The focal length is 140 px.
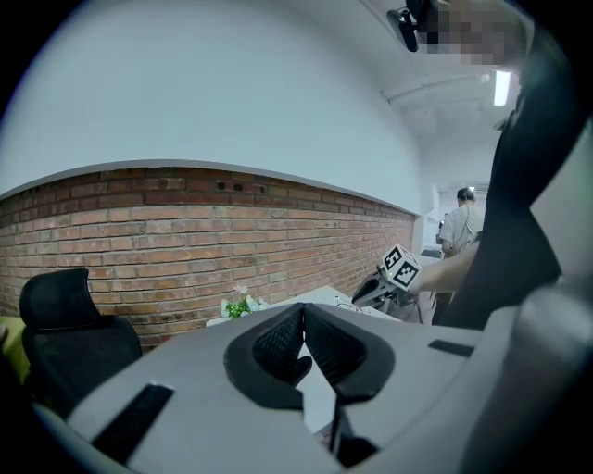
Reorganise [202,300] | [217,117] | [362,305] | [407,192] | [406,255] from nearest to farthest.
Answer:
1. [406,255]
2. [362,305]
3. [217,117]
4. [202,300]
5. [407,192]

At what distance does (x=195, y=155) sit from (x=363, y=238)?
4.282 feet

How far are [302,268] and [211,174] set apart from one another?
2.319 ft

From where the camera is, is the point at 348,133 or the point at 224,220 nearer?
the point at 224,220

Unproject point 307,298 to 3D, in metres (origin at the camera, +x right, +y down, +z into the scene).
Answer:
(0.060, 0.392, 0.836)

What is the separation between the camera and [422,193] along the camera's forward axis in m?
2.167

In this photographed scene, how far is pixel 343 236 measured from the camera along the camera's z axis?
104.4 cm

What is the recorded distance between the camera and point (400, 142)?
1.354m

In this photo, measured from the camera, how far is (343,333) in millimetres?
71

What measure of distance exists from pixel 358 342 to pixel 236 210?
0.653 m

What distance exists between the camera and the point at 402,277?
0.272m

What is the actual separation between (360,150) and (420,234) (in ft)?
8.190

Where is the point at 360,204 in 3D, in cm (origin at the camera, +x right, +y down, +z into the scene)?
(54.5, -28.0, 113.1)

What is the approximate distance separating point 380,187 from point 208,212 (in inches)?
48.80

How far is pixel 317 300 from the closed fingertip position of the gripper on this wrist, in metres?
0.795

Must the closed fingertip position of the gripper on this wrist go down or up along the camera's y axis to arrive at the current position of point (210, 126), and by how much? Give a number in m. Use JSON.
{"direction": "up", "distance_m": 0.445}

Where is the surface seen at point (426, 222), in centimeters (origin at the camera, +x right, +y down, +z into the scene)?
(259.1, -27.8, 221.7)

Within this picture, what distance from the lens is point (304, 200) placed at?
80.8cm

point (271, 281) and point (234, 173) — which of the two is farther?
point (271, 281)

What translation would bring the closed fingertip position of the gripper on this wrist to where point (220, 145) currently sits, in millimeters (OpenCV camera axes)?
(-282, -375, 296)

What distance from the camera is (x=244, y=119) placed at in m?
0.430

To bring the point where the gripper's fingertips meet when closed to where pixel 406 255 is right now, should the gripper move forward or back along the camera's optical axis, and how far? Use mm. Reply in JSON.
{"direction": "forward", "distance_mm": 166}

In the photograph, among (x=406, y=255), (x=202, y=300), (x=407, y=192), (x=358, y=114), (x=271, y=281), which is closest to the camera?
(x=406, y=255)

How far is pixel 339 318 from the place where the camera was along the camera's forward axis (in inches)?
3.37

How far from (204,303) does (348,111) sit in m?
1.446

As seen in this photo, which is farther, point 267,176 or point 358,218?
point 358,218

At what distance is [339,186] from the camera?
0.762 m
